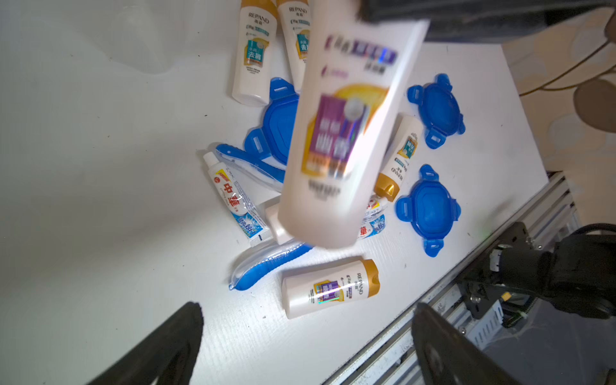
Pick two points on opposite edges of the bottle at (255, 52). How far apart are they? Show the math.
Actual size ≈ 3.7 cm
Opposite edges: (237, 50), (271, 54)
Size in the image = √((271 − 237)² + (54 − 50)²) = 34 px
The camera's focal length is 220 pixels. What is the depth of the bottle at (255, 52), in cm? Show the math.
Distance from the camera = focal length × actual size ÷ size in the image = 220 × 3.7 ÷ 34 = 23.9 cm
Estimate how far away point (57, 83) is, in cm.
19.3
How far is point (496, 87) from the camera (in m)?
0.421
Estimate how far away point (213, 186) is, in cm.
22.9
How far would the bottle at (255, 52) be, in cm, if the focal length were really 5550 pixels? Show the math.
Distance from the camera = focal length × actual size ÷ size in the image = 5550 × 3.7 ÷ 34 = 604.0 cm
